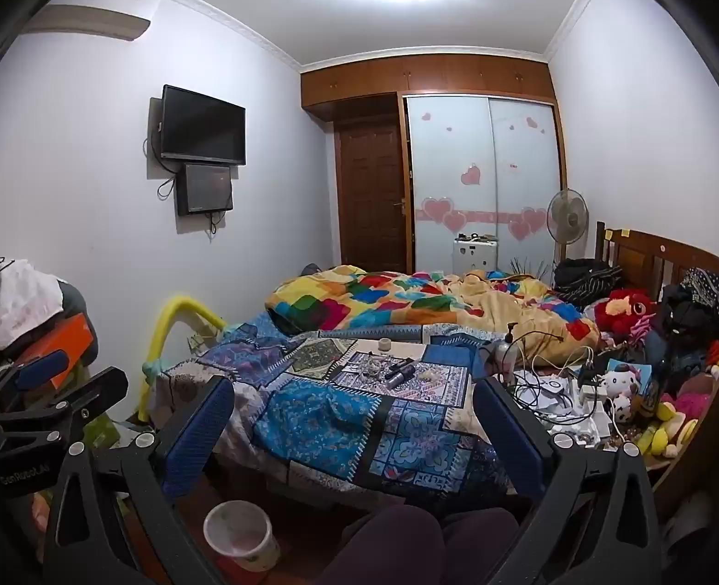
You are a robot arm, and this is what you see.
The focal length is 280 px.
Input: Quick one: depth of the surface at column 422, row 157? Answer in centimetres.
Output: Somewhere near 225.1 centimetres.
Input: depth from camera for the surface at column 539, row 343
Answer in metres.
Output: The camera is 0.779 metres from the surface at column 539, row 343.
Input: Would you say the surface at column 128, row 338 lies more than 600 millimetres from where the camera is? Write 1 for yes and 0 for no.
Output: 1
